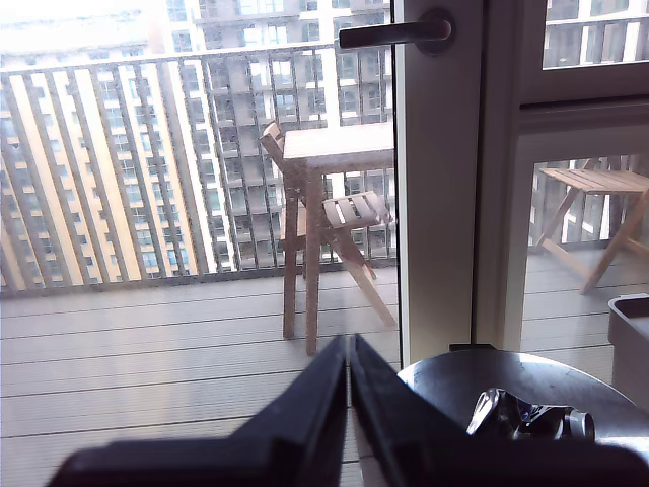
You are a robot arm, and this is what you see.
Along the camera's viewing axis, the spot at (619, 470) is 2.1 inches out.
The camera is separated from the spot at (432, 423) by 3.3 inches.
The range from the camera to the spot at (361, 354) is 4.6 inches.
The range from the camera to the spot at (433, 416) is 3.4 inches.
The spot at (317, 444) is at a depth of 3.3 inches.
The picture puts the spot at (377, 414) at a depth of 3.4 inches.
